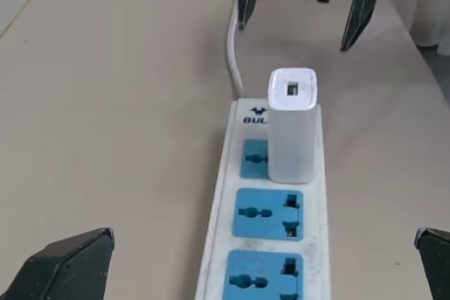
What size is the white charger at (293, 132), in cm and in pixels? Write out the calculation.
Actual size ≈ 5.8 cm
Endpoints: (293, 68), (293, 182)
Size in the image = 182 − 68 = 114 px
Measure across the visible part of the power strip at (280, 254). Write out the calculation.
Actual size ≈ 5.6 cm
Endpoints: (206, 242), (328, 263)
Size in the image = √((328 − 206)² + (263 − 242)²) = 124 px
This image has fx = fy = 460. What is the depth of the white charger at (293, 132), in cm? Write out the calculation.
Distance from the camera = focal length × actual size ÷ size in the image = 460 × 5.8 ÷ 114 = 23.4 cm
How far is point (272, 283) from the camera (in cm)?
19.7
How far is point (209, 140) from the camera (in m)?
0.316
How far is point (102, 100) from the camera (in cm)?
35.7
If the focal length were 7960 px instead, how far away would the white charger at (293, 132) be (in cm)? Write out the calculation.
Distance from the camera = focal length × actual size ÷ size in the image = 7960 × 5.8 ÷ 114 = 405.0 cm
